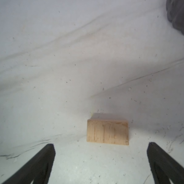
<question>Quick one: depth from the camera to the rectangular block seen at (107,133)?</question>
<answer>Approximately 14 centimetres.</answer>
